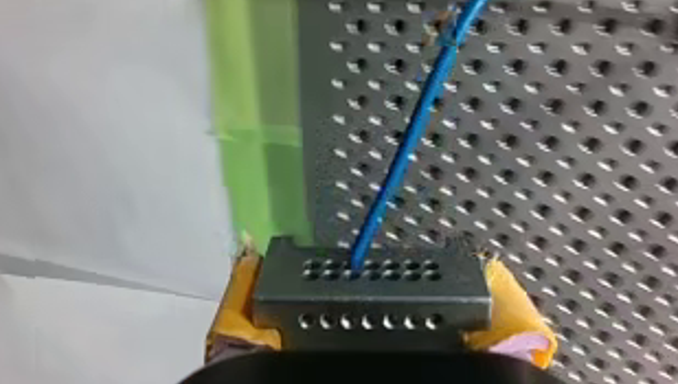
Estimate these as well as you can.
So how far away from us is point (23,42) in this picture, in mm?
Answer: Along the camera's viewing axis, point (23,42) is 390 millimetres out.
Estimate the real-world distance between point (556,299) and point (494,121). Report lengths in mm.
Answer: The straight-line distance between point (556,299) and point (494,121) is 112 millimetres.
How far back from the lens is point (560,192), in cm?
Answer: Point (560,192) has a depth from the camera of 34.6 centimetres.
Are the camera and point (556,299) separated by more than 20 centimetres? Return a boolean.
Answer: True
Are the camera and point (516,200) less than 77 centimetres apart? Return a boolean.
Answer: True
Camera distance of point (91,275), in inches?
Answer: The depth of point (91,275) is 18.1 inches.
